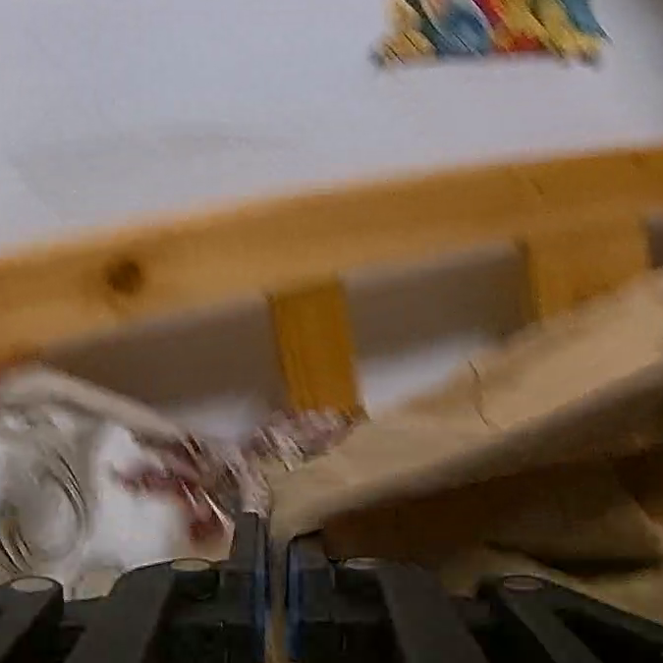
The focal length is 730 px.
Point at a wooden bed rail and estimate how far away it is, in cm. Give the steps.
Pixel: (576, 214)
Edge pixels: (258, 202), (293, 404)
Size in the image = sqrt((293 - 258)^2 + (404 - 202)^2) = 205 px
Physical size ≈ 12.5 cm
Depth = focal length * physical size / size in the image = 730 * 12.5 / 205 = 44.5 cm
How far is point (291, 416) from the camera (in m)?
0.441
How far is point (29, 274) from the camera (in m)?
0.395
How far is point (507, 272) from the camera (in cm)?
49.7
